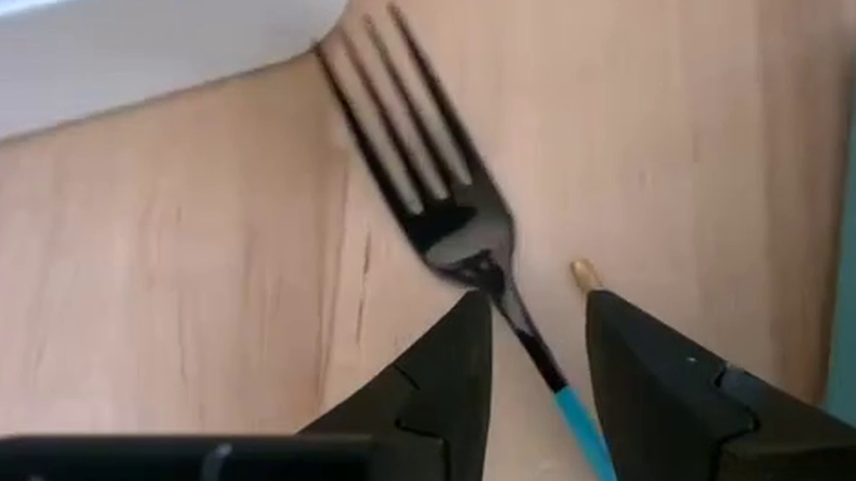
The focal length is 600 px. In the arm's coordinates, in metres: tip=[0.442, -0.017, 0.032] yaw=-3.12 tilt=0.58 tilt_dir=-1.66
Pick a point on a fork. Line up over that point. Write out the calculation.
Fork: at (461, 225)
Where the gripper would land: (525, 318)
Offset right in the image ≈ -0.015 m
Offset up in the image ≈ 0.022 m
Image right, in the arm's axes = (cos(yaw), sin(yaw)) = (cos(-3.12), sin(-3.12)) = (-1.000, -0.022)
Image up, in the arm's axes = (-sin(yaw), cos(yaw)) = (0.022, -1.000)
Move = offset right × image right + offset up × image up = -0.015 × (-1.000, -0.022) + 0.022 × (0.022, -1.000) = (0.015, -0.022) m
New position = tip + move = (0.442, -0.017) + (0.015, -0.022) = (0.457, -0.039) m
Distance to move = √(0.015² + (-0.022)²) = 0.027 m
Lined up before moving (within 0.02 m)? 0.027 ≥ 0.02, so no
